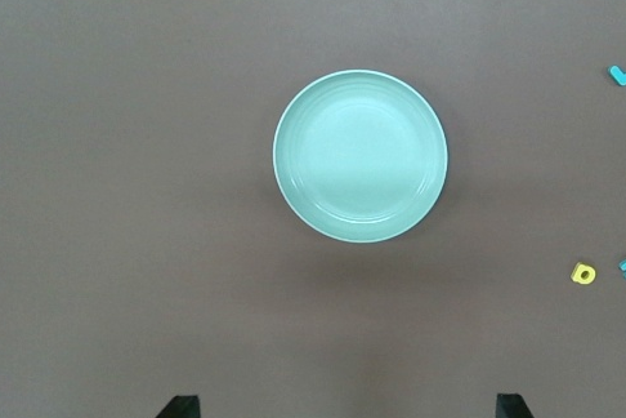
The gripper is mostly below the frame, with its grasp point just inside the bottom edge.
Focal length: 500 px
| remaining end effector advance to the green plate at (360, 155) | 43.2 cm. |
